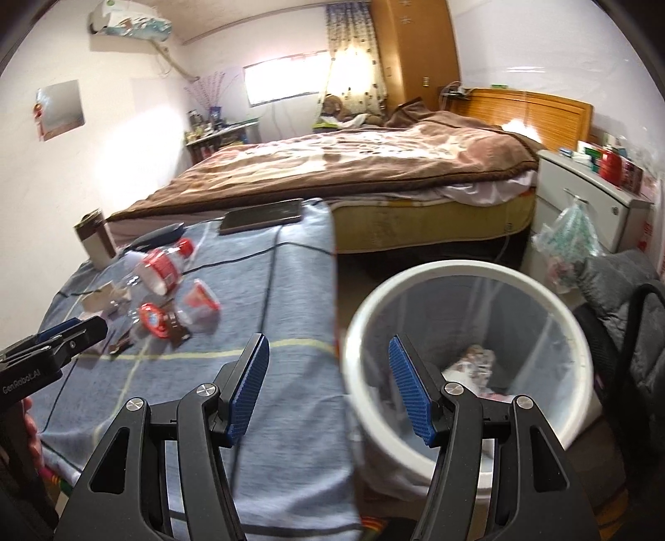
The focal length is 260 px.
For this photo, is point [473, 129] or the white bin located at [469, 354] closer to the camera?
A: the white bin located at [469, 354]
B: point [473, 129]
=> A
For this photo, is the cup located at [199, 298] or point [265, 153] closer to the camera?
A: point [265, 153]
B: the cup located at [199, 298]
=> B
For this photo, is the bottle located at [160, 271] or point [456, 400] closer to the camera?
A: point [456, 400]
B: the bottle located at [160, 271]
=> A
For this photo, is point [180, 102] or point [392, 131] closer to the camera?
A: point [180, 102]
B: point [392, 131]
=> B
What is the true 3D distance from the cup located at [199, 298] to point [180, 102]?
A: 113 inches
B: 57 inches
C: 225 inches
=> A
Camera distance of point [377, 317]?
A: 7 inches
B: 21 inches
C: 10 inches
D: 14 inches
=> C
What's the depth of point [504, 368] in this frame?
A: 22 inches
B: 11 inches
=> B
